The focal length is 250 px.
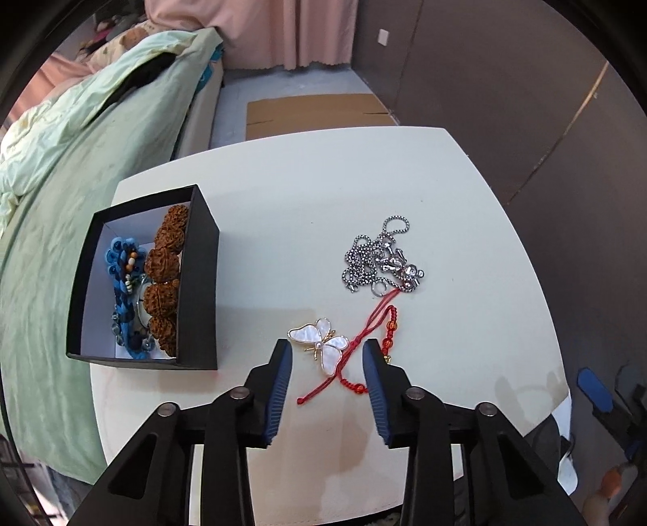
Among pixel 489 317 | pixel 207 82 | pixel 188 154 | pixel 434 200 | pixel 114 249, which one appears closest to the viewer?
pixel 114 249

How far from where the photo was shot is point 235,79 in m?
1.132

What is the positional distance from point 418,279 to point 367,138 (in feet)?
0.578

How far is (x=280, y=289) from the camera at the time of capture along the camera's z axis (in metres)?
0.182

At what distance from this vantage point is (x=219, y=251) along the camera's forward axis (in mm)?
191

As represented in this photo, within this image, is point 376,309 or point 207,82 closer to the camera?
point 376,309

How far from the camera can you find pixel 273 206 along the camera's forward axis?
0.210 meters

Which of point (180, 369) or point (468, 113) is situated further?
point (468, 113)

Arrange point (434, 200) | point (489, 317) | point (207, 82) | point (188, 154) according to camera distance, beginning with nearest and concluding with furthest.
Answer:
point (489, 317) < point (434, 200) < point (188, 154) < point (207, 82)

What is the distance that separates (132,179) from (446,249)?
35.9cm

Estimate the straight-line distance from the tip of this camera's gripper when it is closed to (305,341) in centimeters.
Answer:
3.7

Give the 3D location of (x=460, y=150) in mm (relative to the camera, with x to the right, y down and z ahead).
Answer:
(174, -168, 254)

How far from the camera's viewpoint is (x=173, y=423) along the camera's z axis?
5.8 cm

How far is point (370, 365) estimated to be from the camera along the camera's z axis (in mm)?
101

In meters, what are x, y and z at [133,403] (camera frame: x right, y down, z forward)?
(-0.153, 0.097, 0.137)

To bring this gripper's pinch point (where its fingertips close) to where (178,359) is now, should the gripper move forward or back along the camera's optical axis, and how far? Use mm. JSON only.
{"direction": "back", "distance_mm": 26}

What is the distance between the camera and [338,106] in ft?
3.312

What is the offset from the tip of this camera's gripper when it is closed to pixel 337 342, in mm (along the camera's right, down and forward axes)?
(9, 8, 38)

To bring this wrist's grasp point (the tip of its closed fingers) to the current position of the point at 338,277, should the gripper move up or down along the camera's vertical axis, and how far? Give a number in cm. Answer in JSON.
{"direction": "up", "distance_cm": 3.8}

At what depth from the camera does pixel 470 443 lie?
0.190 feet

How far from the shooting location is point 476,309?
0.590ft

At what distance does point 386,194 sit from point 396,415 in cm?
19.9

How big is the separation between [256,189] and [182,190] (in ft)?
0.280

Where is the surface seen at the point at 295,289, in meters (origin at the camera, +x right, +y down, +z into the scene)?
(-0.022, 0.006, 0.183)

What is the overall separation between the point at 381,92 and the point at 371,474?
1.446 m

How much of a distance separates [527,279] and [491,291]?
2.19 inches

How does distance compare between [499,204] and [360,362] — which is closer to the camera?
[360,362]
